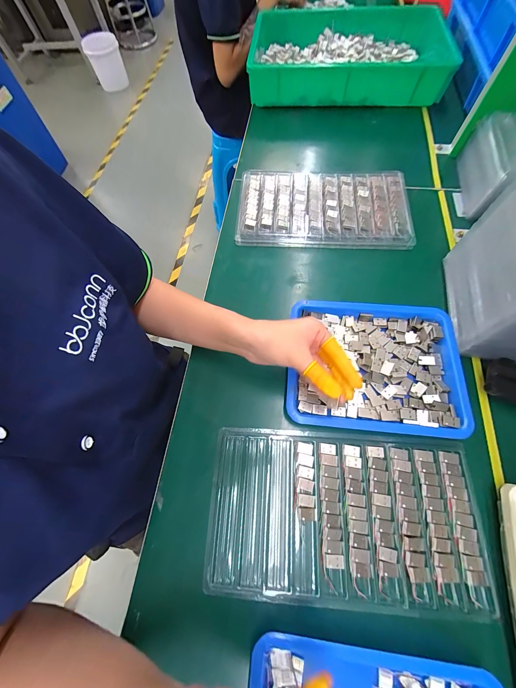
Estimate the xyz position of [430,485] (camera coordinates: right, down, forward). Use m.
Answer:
(0.195, 0.161, 0.291)

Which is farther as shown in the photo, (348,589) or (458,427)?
(458,427)

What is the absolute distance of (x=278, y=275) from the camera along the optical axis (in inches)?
16.64

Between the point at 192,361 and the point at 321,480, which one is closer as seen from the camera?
the point at 321,480

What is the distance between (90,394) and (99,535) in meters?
0.15

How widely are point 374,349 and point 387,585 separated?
259 mm

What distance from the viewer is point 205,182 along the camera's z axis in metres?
1.74

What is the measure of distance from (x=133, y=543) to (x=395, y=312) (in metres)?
0.57

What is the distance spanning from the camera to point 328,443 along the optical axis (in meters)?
0.31

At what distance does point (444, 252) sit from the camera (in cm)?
43.0

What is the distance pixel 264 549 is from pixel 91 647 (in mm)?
170

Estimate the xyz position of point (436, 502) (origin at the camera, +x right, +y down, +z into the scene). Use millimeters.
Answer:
(197, 177, 283)

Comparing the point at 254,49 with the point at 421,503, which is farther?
the point at 254,49

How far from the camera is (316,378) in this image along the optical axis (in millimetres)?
265

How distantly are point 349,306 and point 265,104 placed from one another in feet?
1.94

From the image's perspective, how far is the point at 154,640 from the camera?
0.25m

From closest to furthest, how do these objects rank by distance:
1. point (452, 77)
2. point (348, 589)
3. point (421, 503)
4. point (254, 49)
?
1. point (348, 589)
2. point (421, 503)
3. point (452, 77)
4. point (254, 49)

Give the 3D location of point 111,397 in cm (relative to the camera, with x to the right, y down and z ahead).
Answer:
(-12.7, 4.7, 21.6)

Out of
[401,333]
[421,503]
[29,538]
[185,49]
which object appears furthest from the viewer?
[185,49]

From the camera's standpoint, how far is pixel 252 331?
0.28 metres

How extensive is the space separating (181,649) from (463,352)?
46.8cm

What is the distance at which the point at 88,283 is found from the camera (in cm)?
21.7

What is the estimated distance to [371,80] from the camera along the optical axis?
55.5 centimetres
